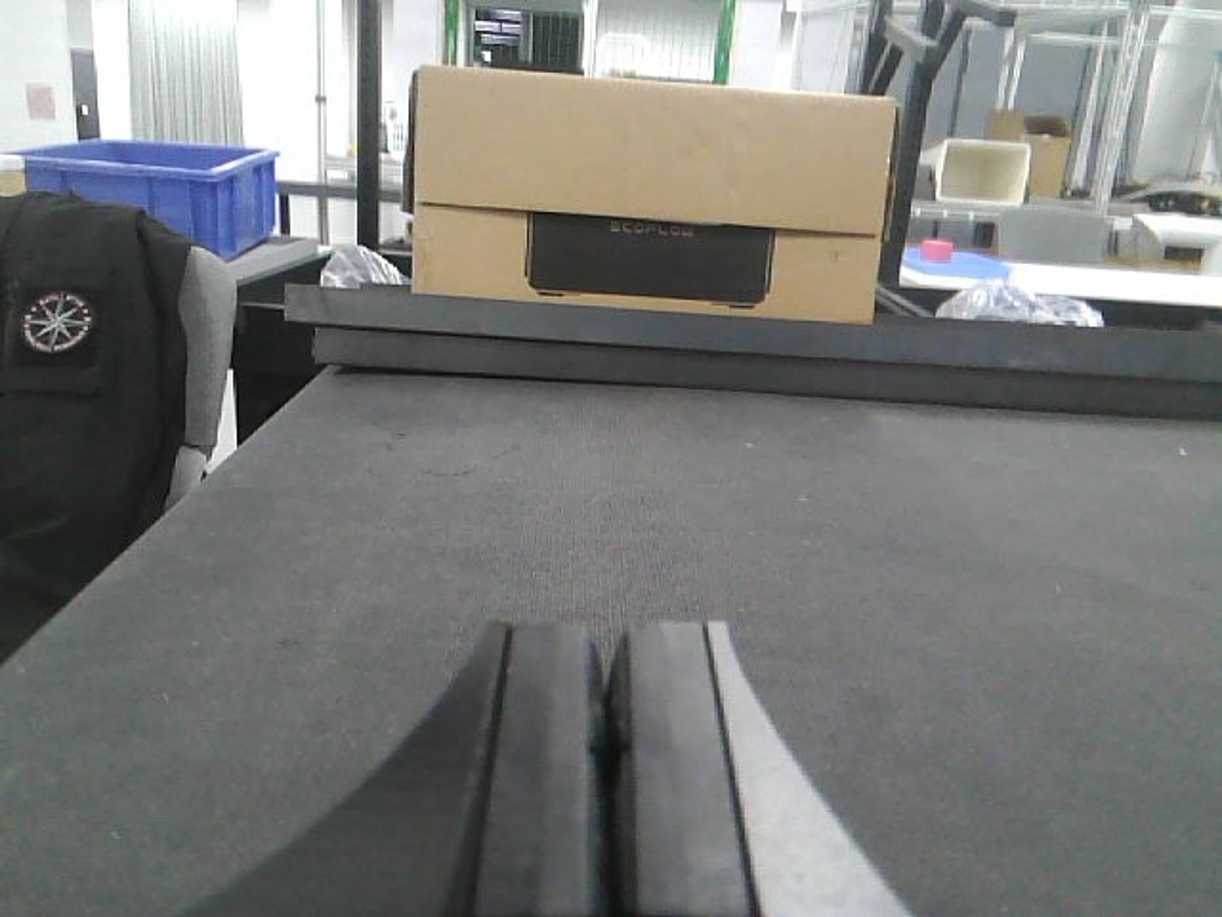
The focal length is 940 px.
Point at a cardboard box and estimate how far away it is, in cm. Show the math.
Pixel: (652, 190)
Opposite edges: (638, 308), (654, 82)
Apparent size = √((654 - 638)² + (308 - 82)²) = 227 px
Actual size ≈ 21.7 cm
Distance = focal length × actual size / apparent size = 940 × 21.7 / 227 = 89.9 cm
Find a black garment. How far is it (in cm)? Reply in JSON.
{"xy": [67, 362], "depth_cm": 103.2}
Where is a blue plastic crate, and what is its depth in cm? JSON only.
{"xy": [153, 182], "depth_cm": 152.0}
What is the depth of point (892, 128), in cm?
94.0
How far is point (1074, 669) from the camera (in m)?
0.473
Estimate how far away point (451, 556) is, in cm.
55.5
